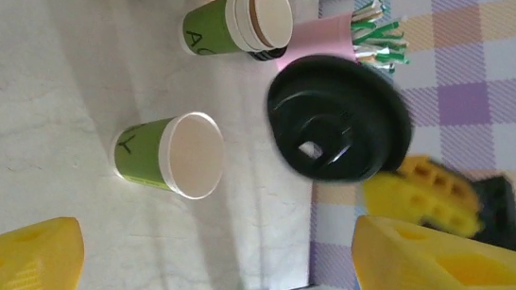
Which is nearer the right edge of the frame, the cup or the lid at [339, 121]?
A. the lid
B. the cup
A
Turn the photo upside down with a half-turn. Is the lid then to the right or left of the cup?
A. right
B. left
B
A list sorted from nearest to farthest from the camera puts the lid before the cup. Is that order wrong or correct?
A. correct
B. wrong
A
